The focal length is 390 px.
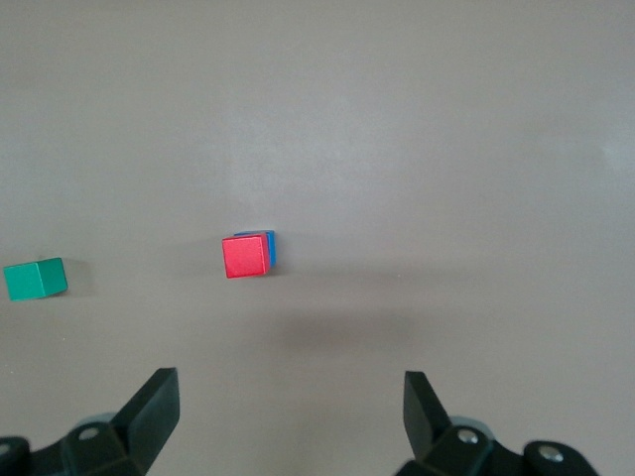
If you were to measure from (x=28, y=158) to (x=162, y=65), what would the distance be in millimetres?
240

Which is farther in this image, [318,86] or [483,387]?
[483,387]

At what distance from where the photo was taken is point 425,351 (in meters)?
0.581

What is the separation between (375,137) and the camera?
0.551 m

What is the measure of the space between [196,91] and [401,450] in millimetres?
623

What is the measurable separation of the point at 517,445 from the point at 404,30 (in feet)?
2.129

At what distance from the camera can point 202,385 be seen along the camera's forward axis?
58.8cm

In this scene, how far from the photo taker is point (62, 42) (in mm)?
540

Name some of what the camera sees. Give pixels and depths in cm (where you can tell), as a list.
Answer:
- blue block [271, 248]
- red block [246, 256]: 47.0 cm

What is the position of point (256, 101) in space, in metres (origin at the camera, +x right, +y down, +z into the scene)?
(-0.091, -0.197, 0.547)

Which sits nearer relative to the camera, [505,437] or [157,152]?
[157,152]

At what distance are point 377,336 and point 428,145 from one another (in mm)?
292

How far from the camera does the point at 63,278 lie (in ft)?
1.867

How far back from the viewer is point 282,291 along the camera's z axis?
0.573 meters

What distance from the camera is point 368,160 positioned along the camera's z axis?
55.4 centimetres

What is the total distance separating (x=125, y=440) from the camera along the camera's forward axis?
11.3cm

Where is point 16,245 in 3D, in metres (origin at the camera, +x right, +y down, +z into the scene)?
(-0.454, 0.009, 0.568)
